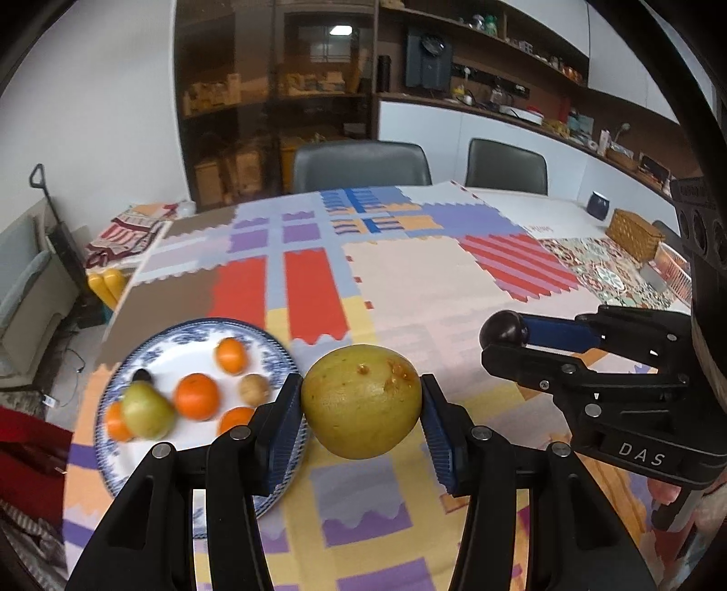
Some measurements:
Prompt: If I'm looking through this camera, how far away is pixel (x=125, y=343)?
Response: 9.8 inches

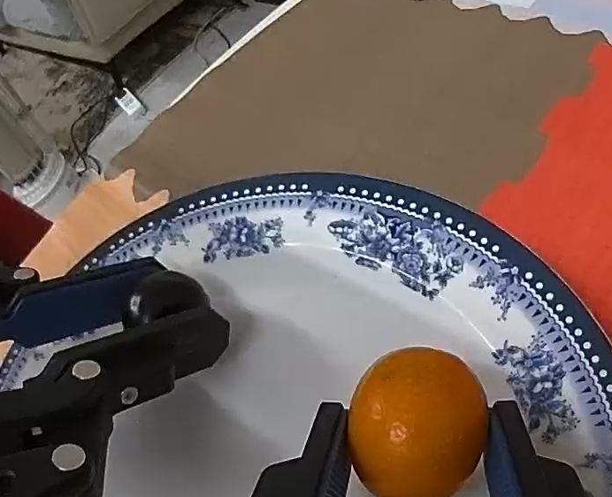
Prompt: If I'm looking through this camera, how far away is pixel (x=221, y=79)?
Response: 10.4 inches

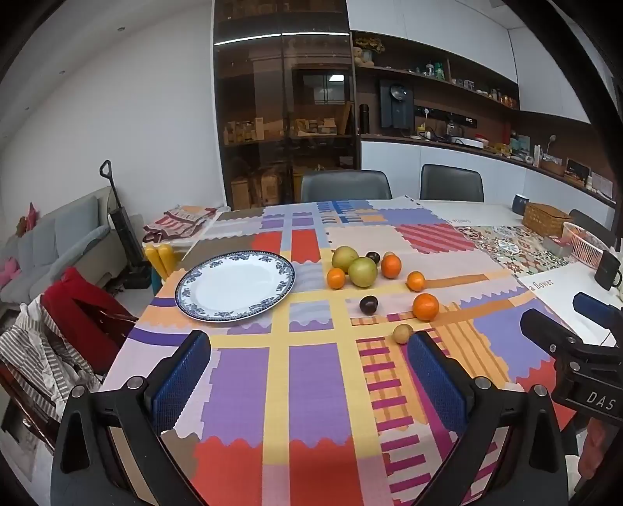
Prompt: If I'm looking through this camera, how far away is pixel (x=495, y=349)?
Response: 9.5 inches

